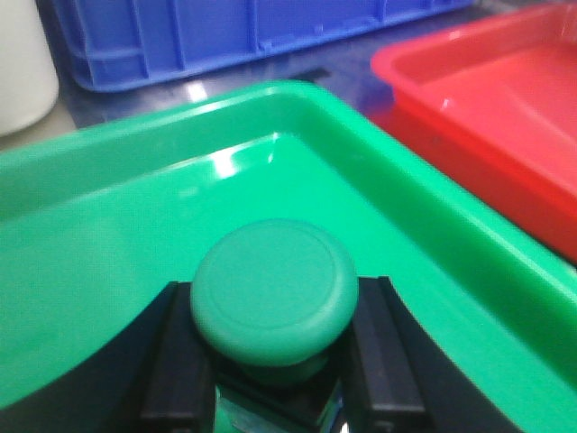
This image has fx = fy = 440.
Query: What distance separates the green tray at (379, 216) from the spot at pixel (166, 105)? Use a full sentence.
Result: Taking depth into account, the green tray at (379, 216) and the spot at pixel (166, 105) are 181 mm apart.
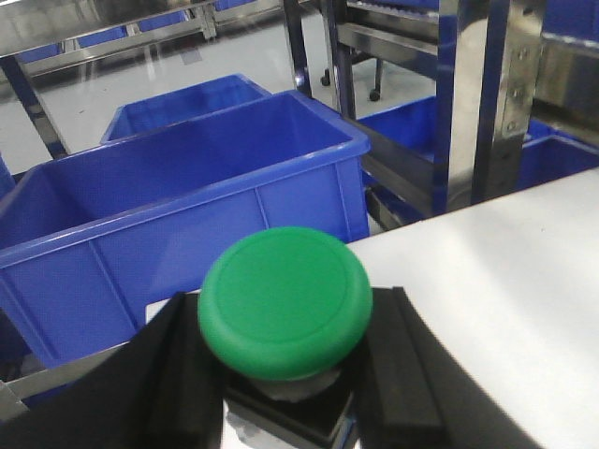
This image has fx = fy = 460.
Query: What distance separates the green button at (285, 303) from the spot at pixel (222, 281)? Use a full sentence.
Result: Taking depth into account, the green button at (285, 303) and the spot at pixel (222, 281) are 17 mm apart.
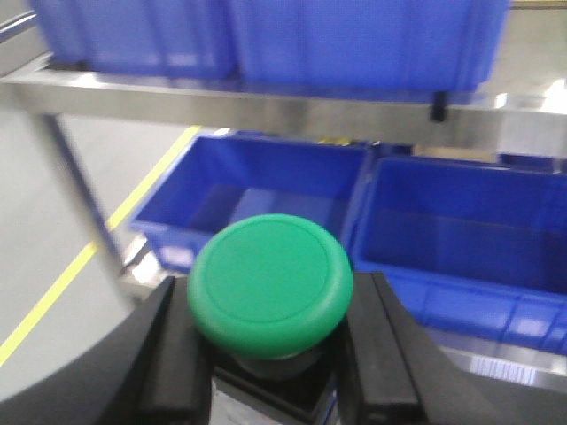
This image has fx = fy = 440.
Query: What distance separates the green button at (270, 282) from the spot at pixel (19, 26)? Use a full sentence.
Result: Taking depth into account, the green button at (270, 282) and the spot at pixel (19, 26) are 837 mm apart.
